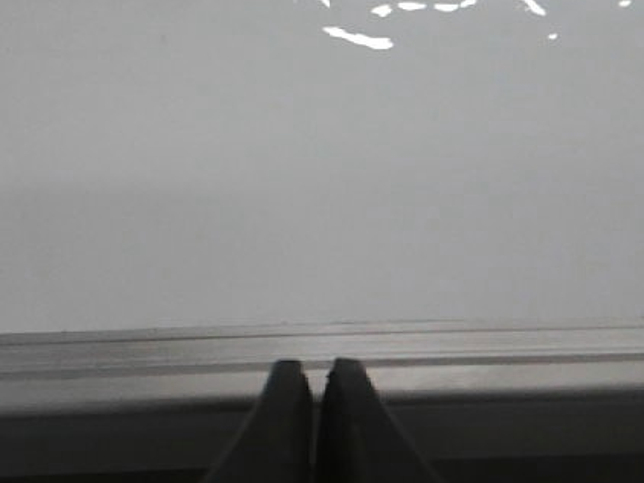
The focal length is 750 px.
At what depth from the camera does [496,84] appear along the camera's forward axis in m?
0.194

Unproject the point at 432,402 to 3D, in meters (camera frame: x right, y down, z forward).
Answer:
(0.027, 0.039, 0.185)

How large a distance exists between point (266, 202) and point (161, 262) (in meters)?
0.030

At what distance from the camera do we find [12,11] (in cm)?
18.9

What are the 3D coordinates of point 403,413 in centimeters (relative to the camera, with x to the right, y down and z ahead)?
(2.0, 4.1, 18.4)

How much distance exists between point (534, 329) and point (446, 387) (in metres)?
0.027

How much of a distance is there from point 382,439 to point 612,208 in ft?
0.416

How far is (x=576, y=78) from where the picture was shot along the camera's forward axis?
195 mm

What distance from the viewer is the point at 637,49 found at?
0.197 metres

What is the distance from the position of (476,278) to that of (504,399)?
30mm

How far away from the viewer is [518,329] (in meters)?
0.189

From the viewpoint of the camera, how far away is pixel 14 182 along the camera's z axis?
0.607ft

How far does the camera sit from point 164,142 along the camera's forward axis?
0.189 m

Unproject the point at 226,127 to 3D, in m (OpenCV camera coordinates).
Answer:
(-0.024, -0.029, 0.190)

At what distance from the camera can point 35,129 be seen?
187 millimetres

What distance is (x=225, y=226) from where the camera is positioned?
0.187 m

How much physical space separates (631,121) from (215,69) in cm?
10.8

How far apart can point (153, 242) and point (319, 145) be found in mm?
48
